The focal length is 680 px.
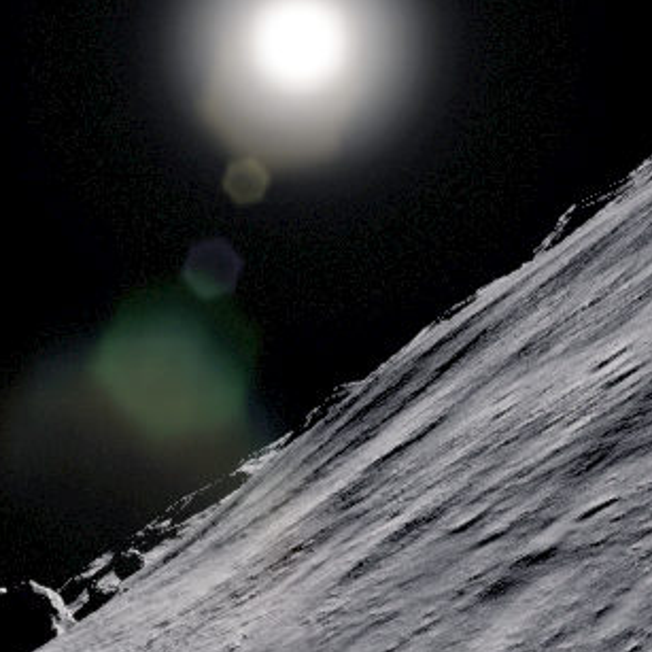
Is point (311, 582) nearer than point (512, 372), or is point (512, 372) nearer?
point (311, 582)

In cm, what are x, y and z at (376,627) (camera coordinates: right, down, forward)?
(84, 585, 1492)

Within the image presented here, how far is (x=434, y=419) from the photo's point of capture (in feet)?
128

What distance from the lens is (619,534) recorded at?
11.5 meters

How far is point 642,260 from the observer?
36782 mm

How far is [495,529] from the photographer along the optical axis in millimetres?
15552

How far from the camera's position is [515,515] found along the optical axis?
15.6 meters

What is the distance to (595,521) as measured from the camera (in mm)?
12508

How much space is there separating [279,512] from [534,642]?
139ft

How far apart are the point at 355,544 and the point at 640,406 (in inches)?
428

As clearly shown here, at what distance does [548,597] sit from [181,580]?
45.4 m

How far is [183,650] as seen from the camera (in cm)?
2628

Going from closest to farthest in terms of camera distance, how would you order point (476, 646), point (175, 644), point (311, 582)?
point (476, 646)
point (311, 582)
point (175, 644)

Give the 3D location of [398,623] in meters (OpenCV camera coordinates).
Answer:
(1.21, 5.52, 14.35)

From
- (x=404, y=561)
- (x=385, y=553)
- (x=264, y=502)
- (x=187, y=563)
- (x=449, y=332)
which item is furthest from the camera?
(x=449, y=332)

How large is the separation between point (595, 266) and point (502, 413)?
2306 centimetres

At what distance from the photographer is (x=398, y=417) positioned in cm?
5279

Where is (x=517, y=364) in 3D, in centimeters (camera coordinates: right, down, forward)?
(908, 159, 3594)

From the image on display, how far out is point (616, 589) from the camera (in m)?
10.1

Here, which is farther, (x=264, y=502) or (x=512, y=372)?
(x=264, y=502)

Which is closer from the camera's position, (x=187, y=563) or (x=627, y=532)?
(x=627, y=532)

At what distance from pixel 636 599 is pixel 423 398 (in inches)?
1668

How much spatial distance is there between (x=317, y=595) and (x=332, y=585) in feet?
1.74
